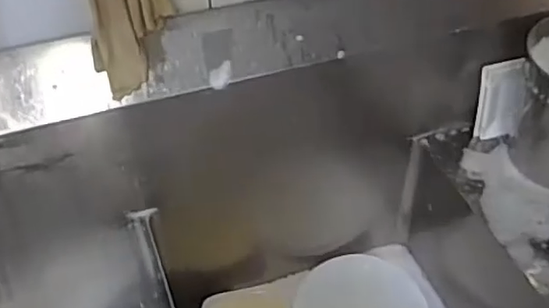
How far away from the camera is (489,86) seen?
940mm

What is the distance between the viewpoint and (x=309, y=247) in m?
1.151

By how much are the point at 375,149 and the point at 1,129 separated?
2.038 ft

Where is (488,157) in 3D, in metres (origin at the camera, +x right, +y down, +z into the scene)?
(0.333, 0.006, 0.958)

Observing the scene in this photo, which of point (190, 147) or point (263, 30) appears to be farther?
point (190, 147)

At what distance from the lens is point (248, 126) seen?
1084 mm

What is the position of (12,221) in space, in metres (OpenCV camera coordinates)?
(-0.380, 0.098, 0.905)

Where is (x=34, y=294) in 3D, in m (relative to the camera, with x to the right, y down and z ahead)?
(-0.369, 0.217, 0.951)

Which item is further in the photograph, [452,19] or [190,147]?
[190,147]

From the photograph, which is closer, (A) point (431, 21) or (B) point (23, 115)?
(B) point (23, 115)

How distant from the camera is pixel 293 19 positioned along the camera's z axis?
827 millimetres

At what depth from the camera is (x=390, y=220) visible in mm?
1145

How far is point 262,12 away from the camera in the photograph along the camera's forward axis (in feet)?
2.698

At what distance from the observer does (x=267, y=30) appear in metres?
0.828

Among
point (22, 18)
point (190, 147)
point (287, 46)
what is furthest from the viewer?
point (190, 147)

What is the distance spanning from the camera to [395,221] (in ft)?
3.741

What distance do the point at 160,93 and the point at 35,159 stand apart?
0.583 ft

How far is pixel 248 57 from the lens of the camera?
2.731ft

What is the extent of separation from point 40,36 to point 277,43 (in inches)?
11.61

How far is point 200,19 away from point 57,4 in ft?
0.572

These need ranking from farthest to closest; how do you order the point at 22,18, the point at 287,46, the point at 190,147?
the point at 190,147
the point at 287,46
the point at 22,18

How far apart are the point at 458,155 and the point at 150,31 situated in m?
0.502

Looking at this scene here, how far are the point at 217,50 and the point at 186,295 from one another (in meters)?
0.421
